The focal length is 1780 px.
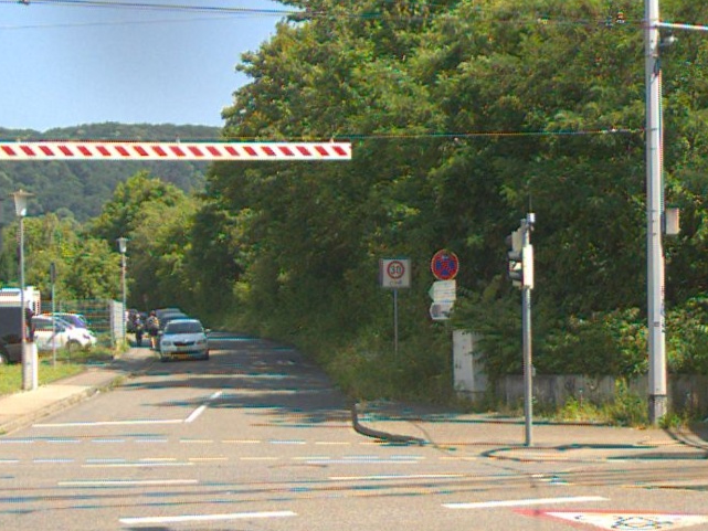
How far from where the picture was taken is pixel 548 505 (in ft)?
52.4

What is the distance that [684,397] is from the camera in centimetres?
3013

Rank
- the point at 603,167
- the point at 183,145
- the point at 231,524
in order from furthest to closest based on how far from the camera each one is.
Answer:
the point at 603,167, the point at 183,145, the point at 231,524

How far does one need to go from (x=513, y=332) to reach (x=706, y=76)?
5.53 m

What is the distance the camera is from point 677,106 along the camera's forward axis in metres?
31.4

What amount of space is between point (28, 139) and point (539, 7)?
9.09 metres

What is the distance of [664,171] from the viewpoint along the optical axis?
30730 mm

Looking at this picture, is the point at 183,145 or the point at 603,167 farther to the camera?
the point at 603,167

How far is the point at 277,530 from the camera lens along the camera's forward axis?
14.3 m

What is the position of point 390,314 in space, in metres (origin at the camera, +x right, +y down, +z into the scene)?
(0.94, 1.19, 46.12)

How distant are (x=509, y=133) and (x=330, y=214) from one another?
18.8 meters

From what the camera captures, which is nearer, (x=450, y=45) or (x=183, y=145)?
(x=183, y=145)

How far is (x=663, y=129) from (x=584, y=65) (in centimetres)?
259

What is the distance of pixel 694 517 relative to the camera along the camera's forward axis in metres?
15.2

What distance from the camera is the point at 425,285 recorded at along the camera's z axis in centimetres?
3840

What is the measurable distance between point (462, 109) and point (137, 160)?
10.6 metres

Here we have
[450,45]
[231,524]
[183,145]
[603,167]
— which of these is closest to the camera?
[231,524]

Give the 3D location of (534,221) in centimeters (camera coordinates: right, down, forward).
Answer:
(339, -80, 3359)

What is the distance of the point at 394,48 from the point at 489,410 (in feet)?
52.2

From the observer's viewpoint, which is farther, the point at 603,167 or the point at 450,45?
the point at 450,45

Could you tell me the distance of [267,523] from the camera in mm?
14757

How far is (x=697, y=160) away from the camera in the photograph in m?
30.8

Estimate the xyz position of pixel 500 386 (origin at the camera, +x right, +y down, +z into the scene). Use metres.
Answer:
(2.67, 2.10, 32.27)
